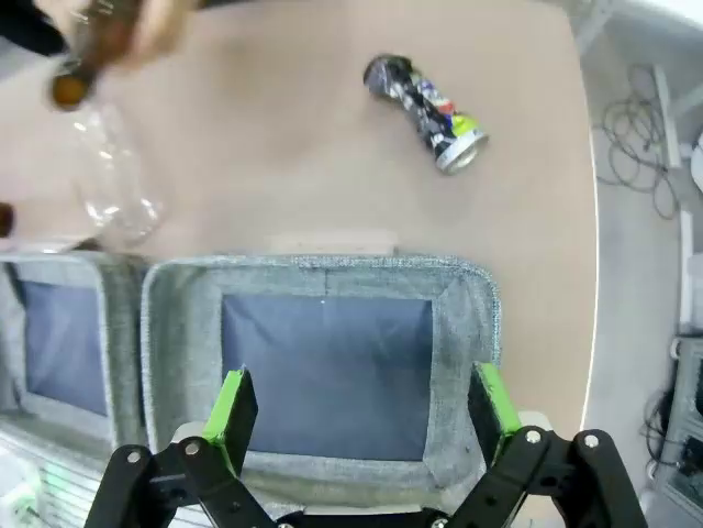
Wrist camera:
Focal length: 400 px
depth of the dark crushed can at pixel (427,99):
337 millimeters.
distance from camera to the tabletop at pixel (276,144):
394 millimeters.
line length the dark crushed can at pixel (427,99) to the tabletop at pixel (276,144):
161 millimeters.
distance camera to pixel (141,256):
409 millimeters.
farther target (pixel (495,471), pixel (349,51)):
Pixel (349,51).
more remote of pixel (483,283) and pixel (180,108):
Pixel (180,108).
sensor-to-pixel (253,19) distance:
401 millimeters.
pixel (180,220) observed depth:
404 millimeters.
